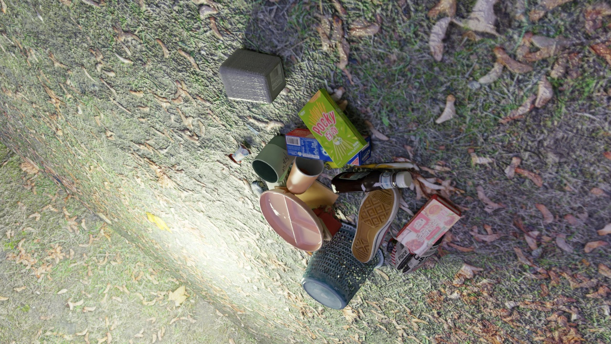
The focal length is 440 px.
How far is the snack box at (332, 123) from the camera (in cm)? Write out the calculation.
Endpoints: (307, 102), (352, 158)
Physical size ≈ 15.6 cm
Size in the image = √((352 - 307)² + (158 - 102)²) = 72 px
Distance from the camera = focal length × physical size / size in the image = 440 × 15.6 / 72 = 95.3 cm
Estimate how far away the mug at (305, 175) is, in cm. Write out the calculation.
Endpoints: (311, 158), (297, 194)
Physical size ≈ 10.1 cm
Size in the image = √((311 - 297)² + (194 - 158)²) = 39 px
Distance from the camera = focal length × physical size / size in the image = 440 × 10.1 / 39 = 113.9 cm
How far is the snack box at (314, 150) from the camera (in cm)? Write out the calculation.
Endpoints: (285, 141), (371, 152)
Physical size ≈ 20.2 cm
Size in the image = √((371 - 285)² + (152 - 141)²) = 87 px
Distance from the camera = focal length × physical size / size in the image = 440 × 20.2 / 87 = 102.2 cm
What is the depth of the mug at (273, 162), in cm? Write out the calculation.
Endpoints: (285, 136), (255, 172)
Physical size ≈ 12.2 cm
Size in the image = √((285 - 255)² + (172 - 136)²) = 47 px
Distance from the camera = focal length × physical size / size in the image = 440 × 12.2 / 47 = 114.2 cm
